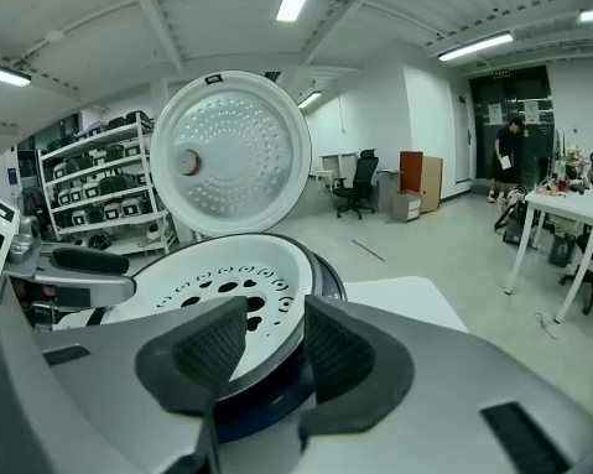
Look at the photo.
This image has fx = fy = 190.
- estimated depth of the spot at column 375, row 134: 10 ft
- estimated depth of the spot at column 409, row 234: 7 ft
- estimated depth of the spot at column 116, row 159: 6 ft
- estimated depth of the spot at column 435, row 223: 8 ft
